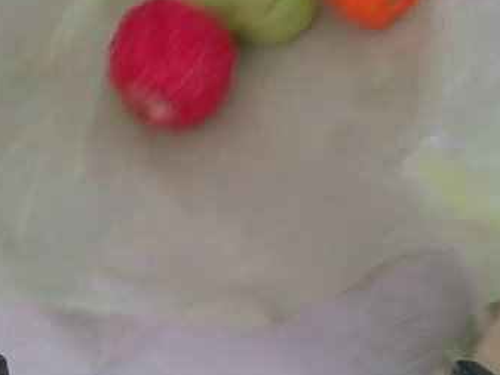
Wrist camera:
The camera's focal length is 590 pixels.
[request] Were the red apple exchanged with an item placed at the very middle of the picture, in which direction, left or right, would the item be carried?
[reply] left
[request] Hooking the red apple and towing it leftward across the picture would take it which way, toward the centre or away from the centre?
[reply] away from the centre
